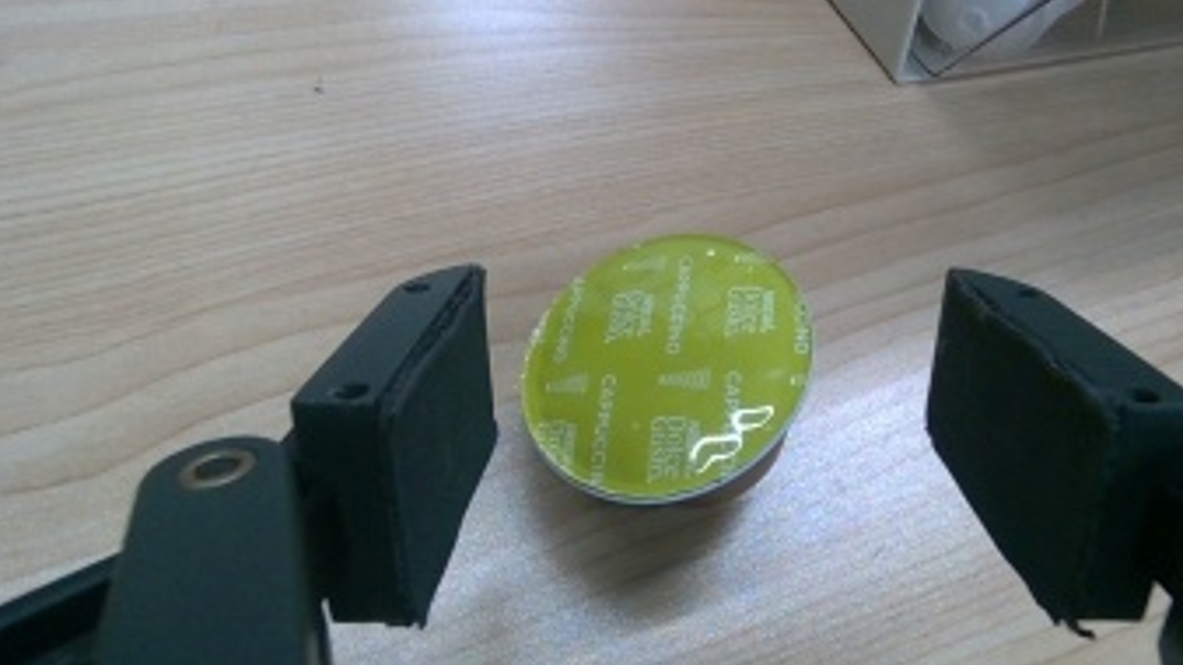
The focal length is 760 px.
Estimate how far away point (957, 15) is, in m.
0.229
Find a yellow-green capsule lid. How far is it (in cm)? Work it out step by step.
Location: (666, 365)
Edge pixels: (526, 369), (810, 369)
Apparent span = 810 - 526 = 284 px
True span: about 4.6 cm
Distance = focal length * true span / apparent span = 760 * 4.6 / 284 = 12.3 cm
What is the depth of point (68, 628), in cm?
6.4
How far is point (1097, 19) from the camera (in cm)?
24.2
